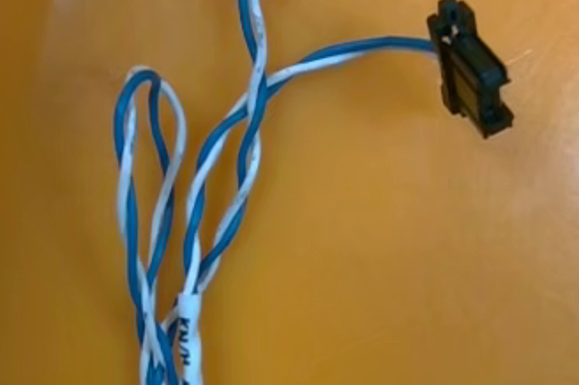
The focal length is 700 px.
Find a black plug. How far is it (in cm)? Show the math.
Pixel: (472, 80)
Edges: (458, 2), (486, 137)
Size in the image = sqrt((486 - 458)^2 + (137 - 2)^2) = 138 px
True size: about 1.4 cm
Distance = focal length * true size / size in the image = 700 * 1.4 / 138 = 7.1 cm
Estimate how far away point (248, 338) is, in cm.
9.3
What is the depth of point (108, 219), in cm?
9.0
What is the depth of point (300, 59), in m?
0.085
